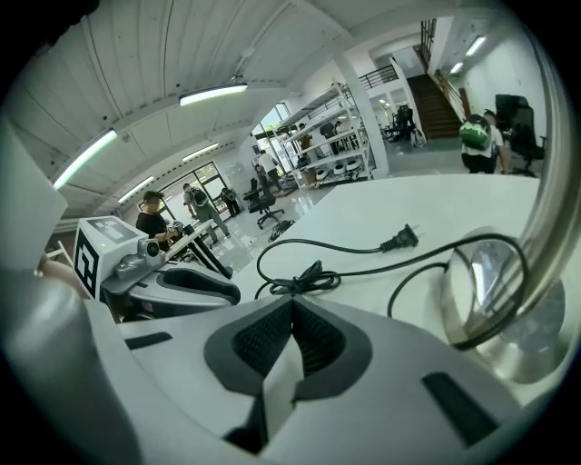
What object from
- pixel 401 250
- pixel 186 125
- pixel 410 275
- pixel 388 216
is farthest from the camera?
pixel 186 125

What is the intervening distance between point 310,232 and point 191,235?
65.55 inches

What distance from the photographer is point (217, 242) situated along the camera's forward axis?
3043 millimetres

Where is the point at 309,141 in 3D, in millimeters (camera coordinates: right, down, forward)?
(450, -2322, 3189)

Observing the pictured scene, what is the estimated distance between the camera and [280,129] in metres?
3.069

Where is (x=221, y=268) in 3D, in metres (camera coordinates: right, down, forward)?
(-0.922, 0.497, 1.636)

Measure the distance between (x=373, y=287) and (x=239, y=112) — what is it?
4278mm

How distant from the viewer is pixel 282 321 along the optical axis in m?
0.085

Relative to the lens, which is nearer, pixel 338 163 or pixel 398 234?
pixel 398 234

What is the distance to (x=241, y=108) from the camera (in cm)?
260.3

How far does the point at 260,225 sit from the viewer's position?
2.682m

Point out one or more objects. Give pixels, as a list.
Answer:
- black cord [299,281]

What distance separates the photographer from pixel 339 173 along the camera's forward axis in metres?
2.669

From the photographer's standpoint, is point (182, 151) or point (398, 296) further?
point (182, 151)

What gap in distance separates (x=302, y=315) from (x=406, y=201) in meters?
0.276

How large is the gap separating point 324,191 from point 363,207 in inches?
107.50

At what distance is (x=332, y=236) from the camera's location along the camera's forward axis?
0.240 meters

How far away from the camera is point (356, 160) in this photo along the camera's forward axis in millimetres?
2377
